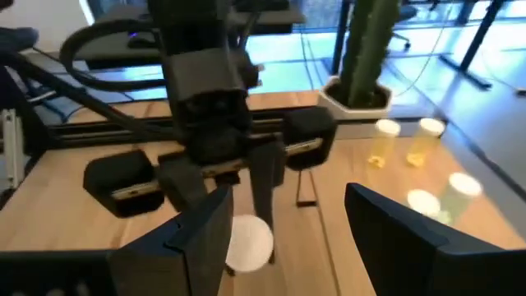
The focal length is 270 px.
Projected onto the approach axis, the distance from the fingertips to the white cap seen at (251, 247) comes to 0.4in.
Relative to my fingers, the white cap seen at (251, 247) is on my left.
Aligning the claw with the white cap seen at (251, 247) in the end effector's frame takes 0.8in left and 1.4in down.
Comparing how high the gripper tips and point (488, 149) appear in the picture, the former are lower.
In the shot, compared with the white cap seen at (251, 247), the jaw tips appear higher.
